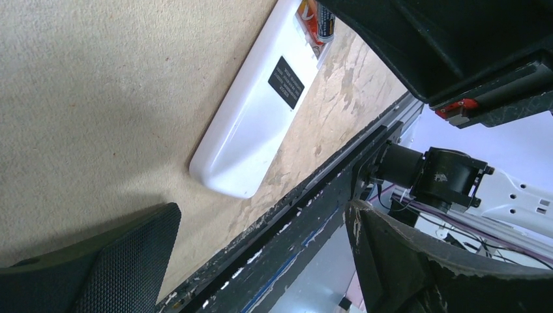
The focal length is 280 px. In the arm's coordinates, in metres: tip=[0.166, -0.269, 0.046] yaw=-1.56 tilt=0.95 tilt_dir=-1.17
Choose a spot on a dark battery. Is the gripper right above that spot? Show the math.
Dark battery: pixel (325, 15)
Spot straight below the gripper: (233, 188)
Offset right in the image ~ 0.061 m
Offset up in the image ~ 0.087 m
Image right, in the arm's axes = (cos(yaw), sin(yaw)) = (cos(-1.56), sin(-1.56)) = (0.011, -1.000)
Image up, in the arm's axes = (-sin(yaw), cos(yaw)) = (1.000, 0.011)
Move = offset right * image right + offset up * image up = 0.061 * (0.011, -1.000) + 0.087 * (1.000, 0.011) = (0.088, -0.060) m
Goal = tip + move = (0.166, -0.269) + (0.088, -0.060) = (0.254, -0.329) m
Length of the move = sqrt(0.088**2 + (-0.060)**2) = 0.107 m
Lined up (within 0.02 m)? 0.107 >= 0.02, so no
